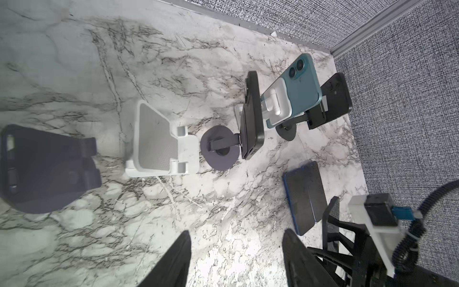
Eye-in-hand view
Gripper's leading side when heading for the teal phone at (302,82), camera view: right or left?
right
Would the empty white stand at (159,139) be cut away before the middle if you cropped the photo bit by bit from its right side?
no
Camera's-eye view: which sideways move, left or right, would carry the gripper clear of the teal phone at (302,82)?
left
